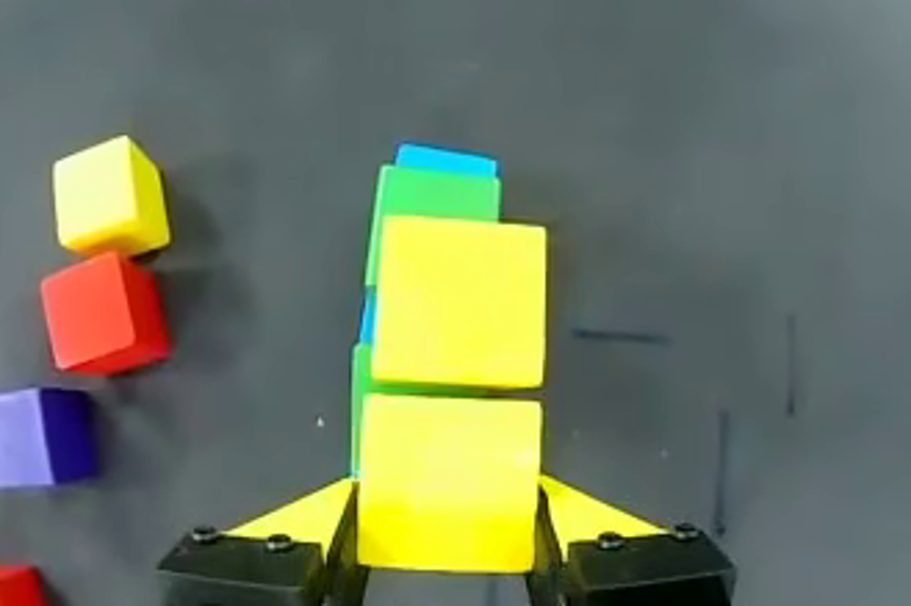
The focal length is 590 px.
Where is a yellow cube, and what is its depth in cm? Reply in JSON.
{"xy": [449, 485], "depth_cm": 9.1}
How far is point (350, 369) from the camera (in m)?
0.18
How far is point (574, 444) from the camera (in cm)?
18.6
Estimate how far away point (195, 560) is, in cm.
6.8
